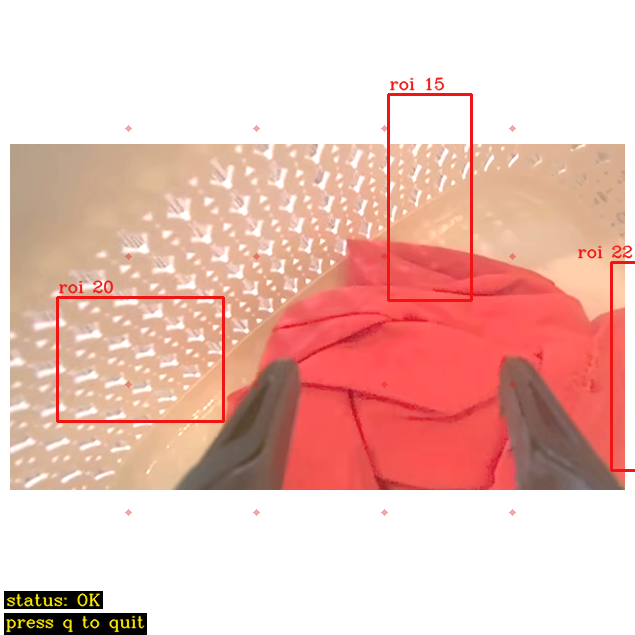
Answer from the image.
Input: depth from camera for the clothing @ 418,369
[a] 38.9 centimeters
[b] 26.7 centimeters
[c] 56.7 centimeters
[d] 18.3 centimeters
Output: d
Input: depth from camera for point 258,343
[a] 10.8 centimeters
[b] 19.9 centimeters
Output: b
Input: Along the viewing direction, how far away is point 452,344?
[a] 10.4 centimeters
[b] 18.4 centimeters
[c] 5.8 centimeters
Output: b
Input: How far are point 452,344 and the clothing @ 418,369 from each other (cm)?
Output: 1.6 centimeters.
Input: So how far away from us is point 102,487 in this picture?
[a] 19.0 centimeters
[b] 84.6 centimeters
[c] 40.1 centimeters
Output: a
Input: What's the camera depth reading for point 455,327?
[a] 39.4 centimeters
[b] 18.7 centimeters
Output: b
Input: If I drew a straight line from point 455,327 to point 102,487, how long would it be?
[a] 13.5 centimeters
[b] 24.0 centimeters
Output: a
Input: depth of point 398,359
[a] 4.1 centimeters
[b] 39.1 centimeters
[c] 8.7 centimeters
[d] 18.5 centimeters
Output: d
